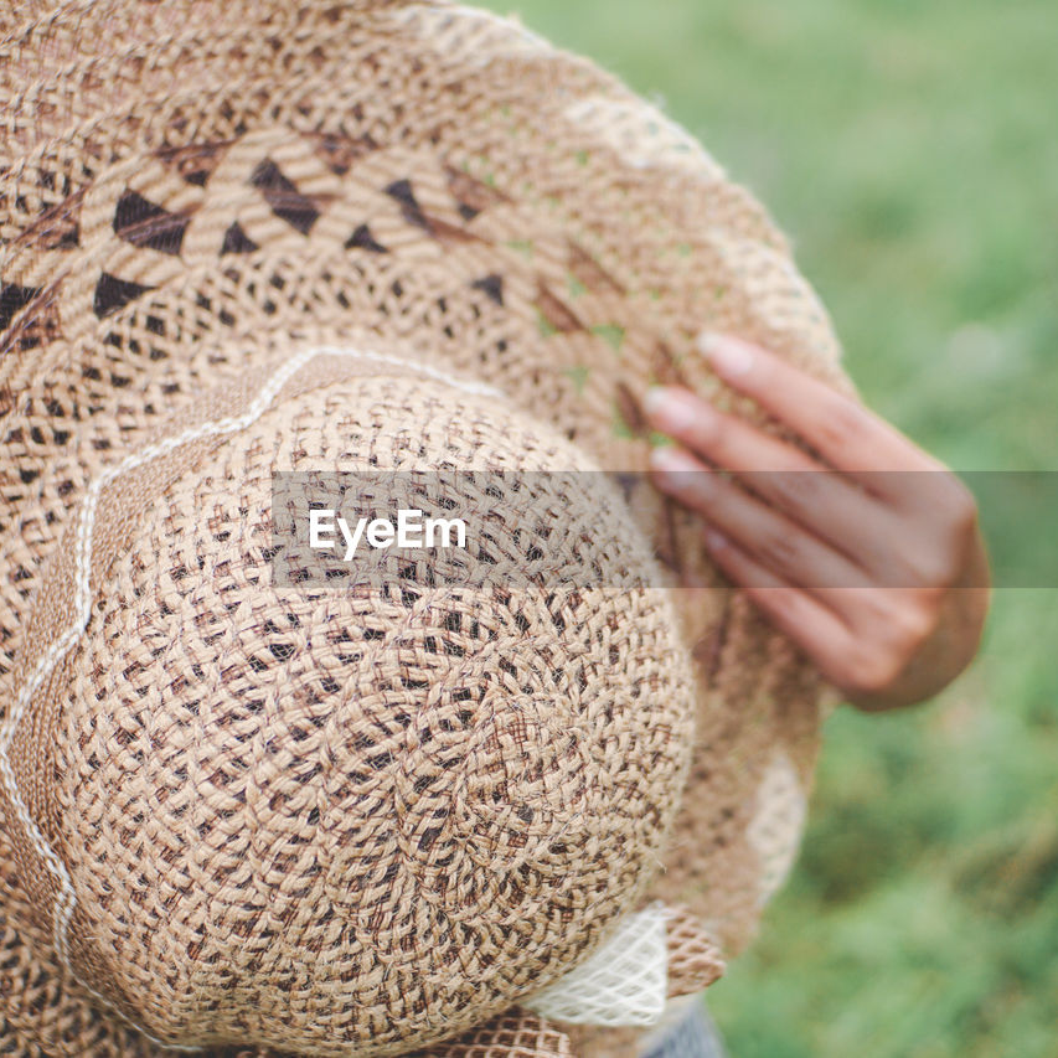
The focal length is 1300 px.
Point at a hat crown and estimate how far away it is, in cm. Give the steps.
Location: (357, 737)
Edges: (106, 1000), (605, 480)
Size in pixels = √((605 − 106)² + (1000 − 480)²) = 721 px
Real size ≈ 18.0 cm
Depth = focal length × real size / size in pixels = 1300 × 18.0 / 721 = 32.5 cm
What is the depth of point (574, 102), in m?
0.44
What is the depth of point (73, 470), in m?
0.38
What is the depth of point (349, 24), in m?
0.41
